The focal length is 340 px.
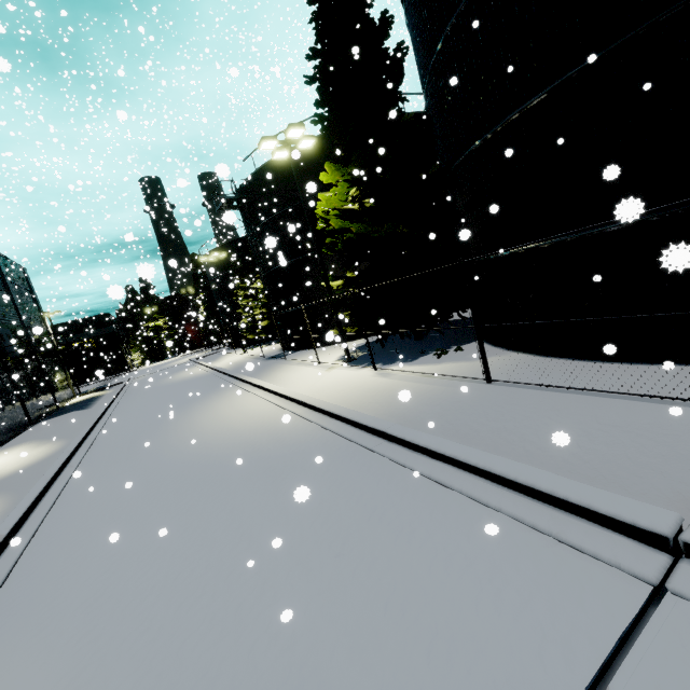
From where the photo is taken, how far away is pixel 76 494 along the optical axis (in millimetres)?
9367

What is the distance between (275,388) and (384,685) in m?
11.5

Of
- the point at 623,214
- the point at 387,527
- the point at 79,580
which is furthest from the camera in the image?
the point at 79,580

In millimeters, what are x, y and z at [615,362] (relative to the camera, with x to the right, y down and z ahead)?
(6036, 398, 7711)

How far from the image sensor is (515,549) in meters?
3.83

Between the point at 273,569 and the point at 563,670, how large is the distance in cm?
329

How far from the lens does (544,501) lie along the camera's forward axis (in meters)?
4.27

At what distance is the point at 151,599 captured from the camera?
463 centimetres

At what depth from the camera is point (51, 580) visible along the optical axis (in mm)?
5742

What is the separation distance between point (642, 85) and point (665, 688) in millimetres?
8401

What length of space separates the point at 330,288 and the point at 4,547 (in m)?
12.6

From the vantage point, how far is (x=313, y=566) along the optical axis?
441cm

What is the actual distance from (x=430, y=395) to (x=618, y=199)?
223 inches

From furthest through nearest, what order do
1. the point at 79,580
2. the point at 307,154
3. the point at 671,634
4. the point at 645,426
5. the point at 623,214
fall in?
the point at 307,154 → the point at 79,580 → the point at 645,426 → the point at 671,634 → the point at 623,214

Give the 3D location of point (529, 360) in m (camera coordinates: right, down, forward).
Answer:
(5.04, 0.43, 9.41)

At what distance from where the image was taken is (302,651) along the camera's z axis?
3.36 m

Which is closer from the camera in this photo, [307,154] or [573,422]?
[573,422]

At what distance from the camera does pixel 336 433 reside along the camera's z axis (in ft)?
27.5

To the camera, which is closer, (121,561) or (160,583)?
(160,583)

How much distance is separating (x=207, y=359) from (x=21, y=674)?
4213cm

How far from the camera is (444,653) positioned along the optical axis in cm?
301

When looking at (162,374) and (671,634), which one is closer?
(671,634)

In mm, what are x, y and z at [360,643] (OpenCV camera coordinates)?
(150, 2852, 3301)
